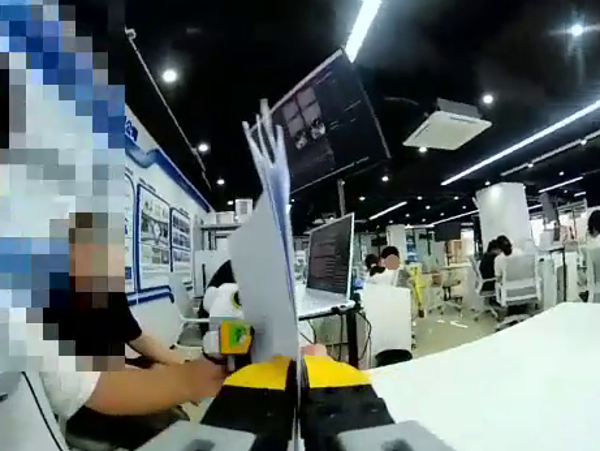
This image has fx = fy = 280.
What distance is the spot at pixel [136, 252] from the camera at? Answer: 232.3 cm
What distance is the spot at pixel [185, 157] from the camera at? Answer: 383.6 cm
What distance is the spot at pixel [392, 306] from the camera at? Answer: 195.9 cm
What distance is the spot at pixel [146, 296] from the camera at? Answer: 241.4 cm
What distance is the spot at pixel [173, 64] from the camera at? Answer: 213.1 cm
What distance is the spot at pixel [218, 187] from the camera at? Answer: 517.3 cm
